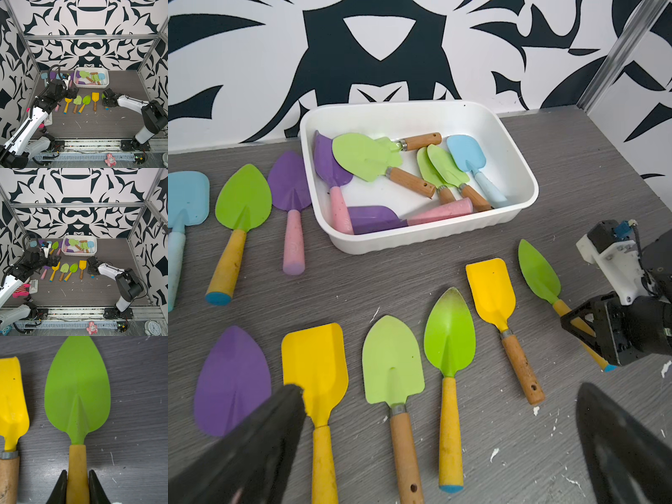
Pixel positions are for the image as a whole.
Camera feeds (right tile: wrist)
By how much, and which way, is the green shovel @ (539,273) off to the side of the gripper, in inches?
6.7 in to the right.
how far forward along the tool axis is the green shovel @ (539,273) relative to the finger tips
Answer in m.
0.323 m.
